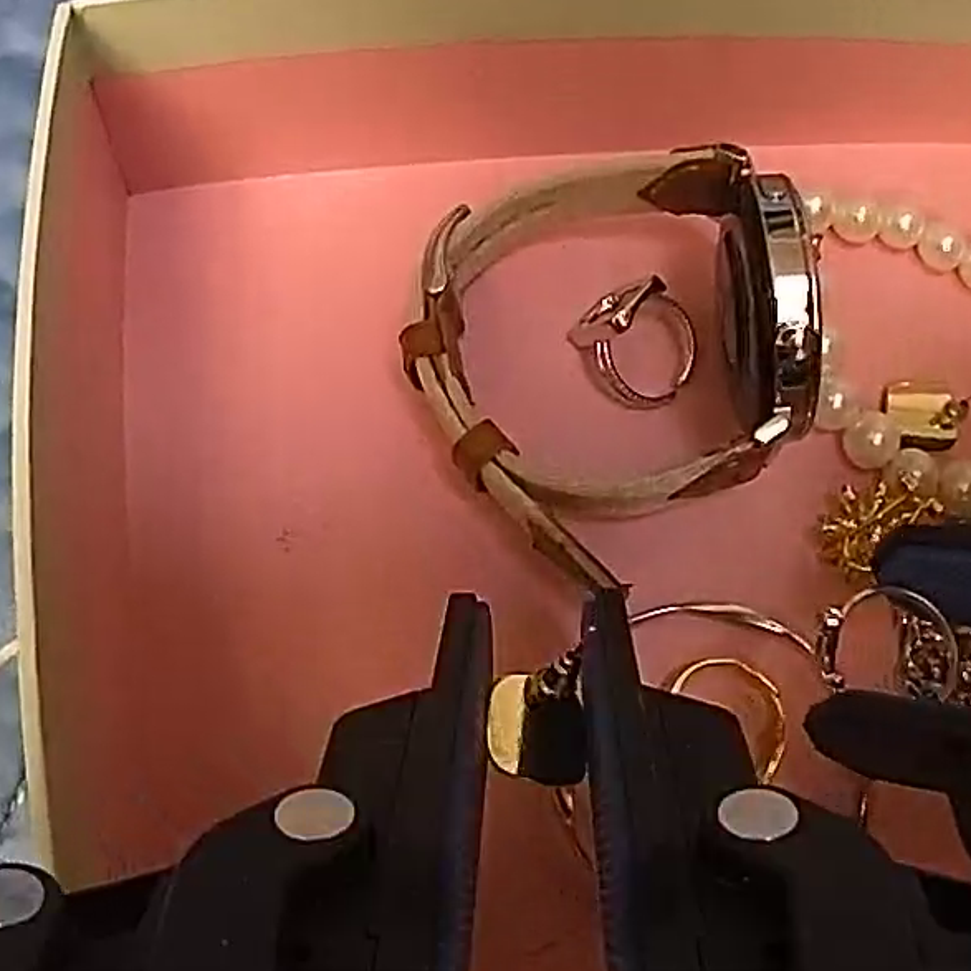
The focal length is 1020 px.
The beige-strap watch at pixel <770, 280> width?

0.062 meters

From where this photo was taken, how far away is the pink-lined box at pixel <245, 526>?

0.149 meters

